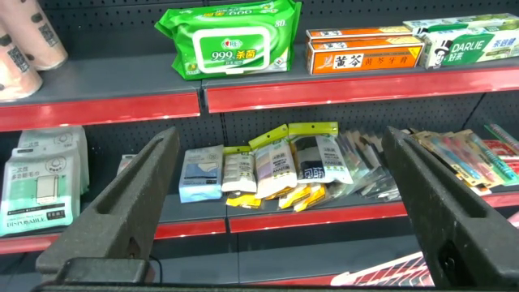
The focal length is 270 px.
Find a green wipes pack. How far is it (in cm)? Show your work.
Position in the image: (230, 39)
Endpoints: (174, 45), (294, 34)
Span in the image = √((294 − 174)² + (45 − 34)²) = 121 px
Actual span ≈ 18.8 cm
Depth = focal length × actual span ÷ span in the image = 270 × 18.8 ÷ 121 = 42.0 cm
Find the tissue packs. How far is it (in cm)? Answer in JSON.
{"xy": [24, 49], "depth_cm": 47.5}
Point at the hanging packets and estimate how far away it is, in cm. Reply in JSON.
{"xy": [276, 166], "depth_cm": 77.5}
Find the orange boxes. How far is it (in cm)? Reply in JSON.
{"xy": [365, 55], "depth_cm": 44.4}
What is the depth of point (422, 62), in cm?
47.1
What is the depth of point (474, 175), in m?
0.816
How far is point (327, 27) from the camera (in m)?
0.621
